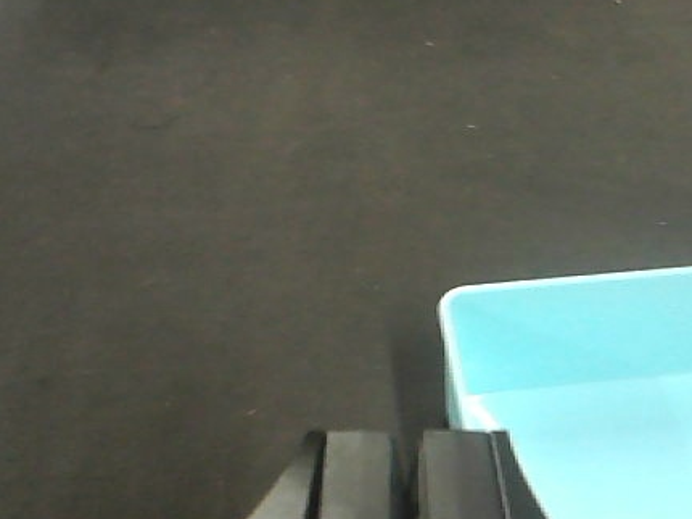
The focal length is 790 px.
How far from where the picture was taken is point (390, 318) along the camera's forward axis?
54.4cm

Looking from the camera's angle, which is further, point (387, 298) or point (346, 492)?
point (387, 298)

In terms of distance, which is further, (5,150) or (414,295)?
(5,150)

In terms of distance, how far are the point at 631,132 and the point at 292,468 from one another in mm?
634

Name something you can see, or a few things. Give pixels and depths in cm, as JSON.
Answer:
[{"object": "belt", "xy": [218, 147], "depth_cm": 66.4}]

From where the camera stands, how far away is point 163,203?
0.62 meters

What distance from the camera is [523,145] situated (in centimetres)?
66.0

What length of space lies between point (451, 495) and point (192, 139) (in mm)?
608

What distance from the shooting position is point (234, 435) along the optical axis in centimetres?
49.0

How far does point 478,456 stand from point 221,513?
0.39 meters

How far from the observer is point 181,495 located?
467 millimetres

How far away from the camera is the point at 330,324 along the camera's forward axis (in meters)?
0.54

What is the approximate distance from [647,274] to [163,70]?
484 millimetres

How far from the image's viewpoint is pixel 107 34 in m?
0.77

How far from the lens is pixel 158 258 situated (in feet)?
1.92

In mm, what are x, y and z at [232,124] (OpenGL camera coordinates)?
(-96, 114, -682)

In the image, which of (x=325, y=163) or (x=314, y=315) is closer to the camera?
(x=314, y=315)

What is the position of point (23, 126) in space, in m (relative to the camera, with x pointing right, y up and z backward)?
(-0.269, 0.111, -0.687)
